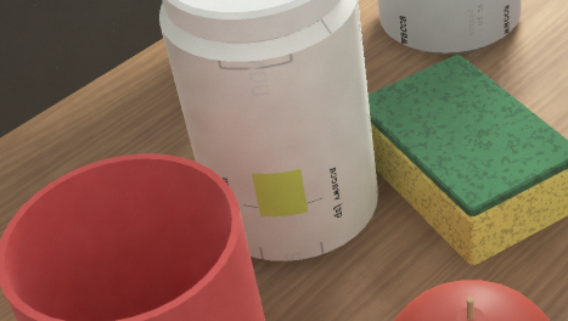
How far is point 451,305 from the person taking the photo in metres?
0.388

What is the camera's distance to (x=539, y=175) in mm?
475

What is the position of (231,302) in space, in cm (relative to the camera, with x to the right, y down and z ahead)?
(-1.8, 5.0, 36.9)

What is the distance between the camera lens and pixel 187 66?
44.2 centimetres

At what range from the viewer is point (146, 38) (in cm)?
86.7

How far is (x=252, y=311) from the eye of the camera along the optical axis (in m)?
0.389

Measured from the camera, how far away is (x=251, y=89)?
43.4cm

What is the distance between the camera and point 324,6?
0.427 metres

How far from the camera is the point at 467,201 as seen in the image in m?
0.468

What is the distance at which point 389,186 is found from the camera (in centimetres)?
54.0
